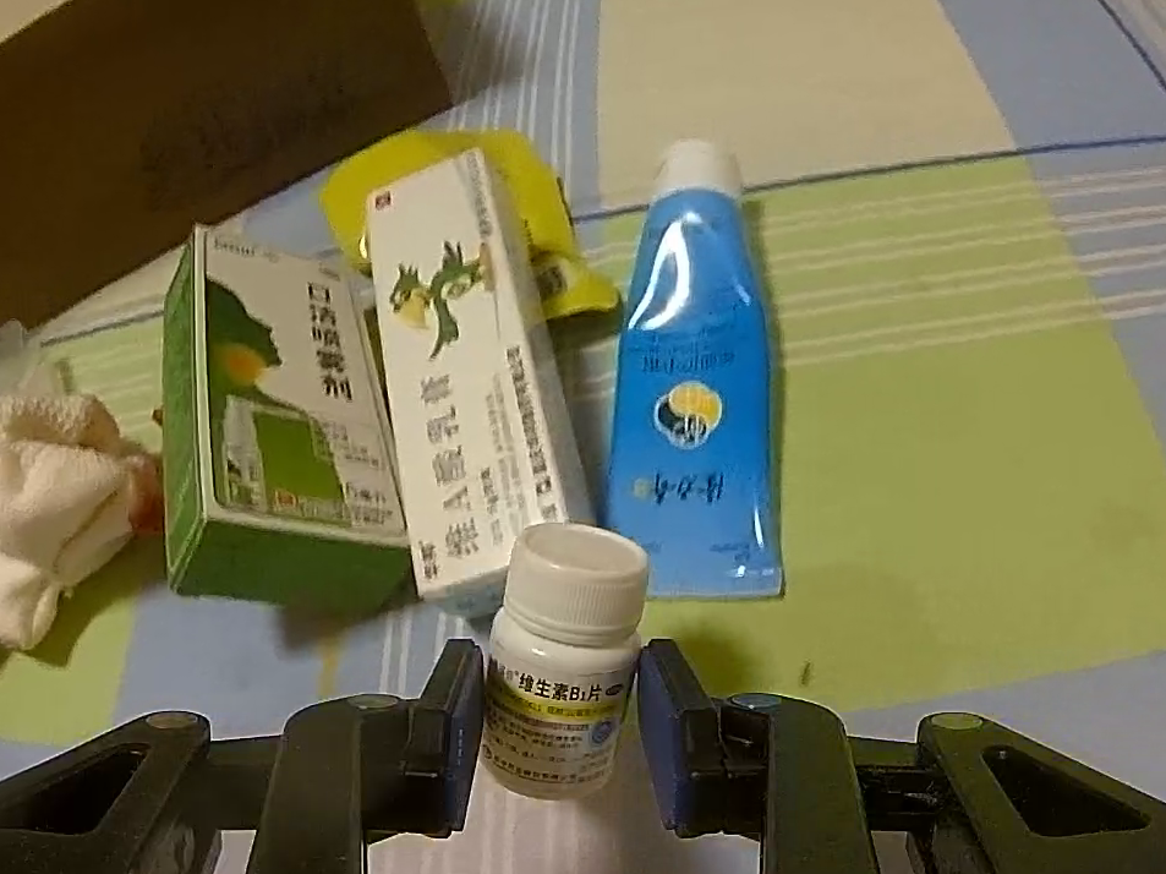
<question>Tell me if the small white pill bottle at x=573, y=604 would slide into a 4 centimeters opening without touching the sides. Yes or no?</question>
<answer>yes</answer>
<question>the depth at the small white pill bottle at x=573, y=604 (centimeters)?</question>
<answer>Roughly 13.2 centimeters from the viewpoint.</answer>
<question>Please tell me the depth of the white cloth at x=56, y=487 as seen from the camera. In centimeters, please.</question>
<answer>That's 22.3 centimeters.</answer>
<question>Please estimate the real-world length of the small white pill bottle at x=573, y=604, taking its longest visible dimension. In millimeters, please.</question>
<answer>It measures roughly 44 millimeters.</answer>
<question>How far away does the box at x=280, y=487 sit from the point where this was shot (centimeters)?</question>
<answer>Looks like 20.8 centimeters.</answer>
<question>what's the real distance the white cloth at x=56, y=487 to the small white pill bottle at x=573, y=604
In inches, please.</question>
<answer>Estimated: 6.6 inches.</answer>
